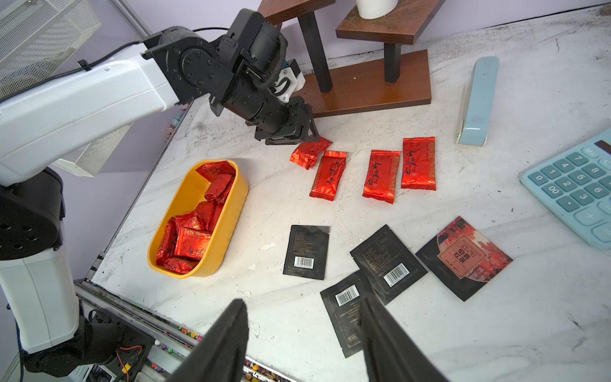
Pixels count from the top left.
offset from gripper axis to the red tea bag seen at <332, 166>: right 0.06 m, down 0.08 m
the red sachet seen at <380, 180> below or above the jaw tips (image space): above
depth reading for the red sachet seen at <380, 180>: 0.39 m
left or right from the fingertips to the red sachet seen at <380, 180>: right
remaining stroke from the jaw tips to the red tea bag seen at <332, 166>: 0.35 m
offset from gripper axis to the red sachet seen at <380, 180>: right 0.14 m, down 0.08 m
